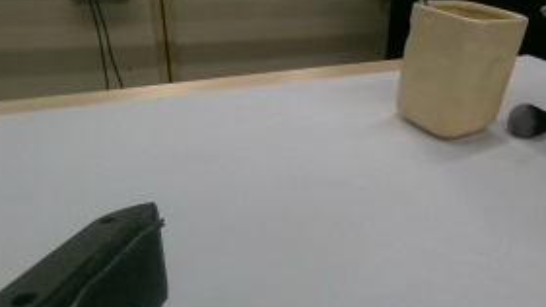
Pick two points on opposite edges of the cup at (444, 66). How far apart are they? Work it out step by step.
Actual size: about 9.7 cm
Edge pixels: (404, 56), (508, 82)
Apparent size = sqrt((508 - 404)^2 + (82 - 56)^2) = 107 px
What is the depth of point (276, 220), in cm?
27.5
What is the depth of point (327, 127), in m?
0.400
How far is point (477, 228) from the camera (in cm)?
28.4
